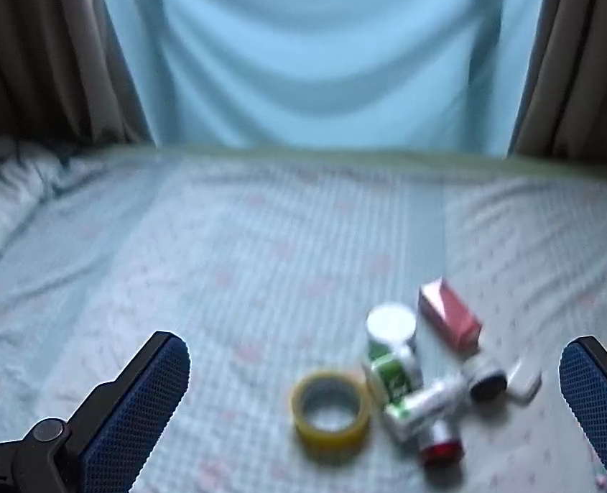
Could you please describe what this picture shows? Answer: A gripper's two blue-padded fingers frame a pale patterned cloth with a roll of tape and a cluster of small containers on it, with curtains behind.
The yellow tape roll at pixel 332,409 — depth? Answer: ~572 mm.
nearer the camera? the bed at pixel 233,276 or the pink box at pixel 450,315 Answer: The pink box.
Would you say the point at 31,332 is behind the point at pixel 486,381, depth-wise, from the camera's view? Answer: Yes.
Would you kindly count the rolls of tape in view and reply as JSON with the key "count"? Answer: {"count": 1}
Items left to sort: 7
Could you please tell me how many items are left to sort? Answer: 7 items
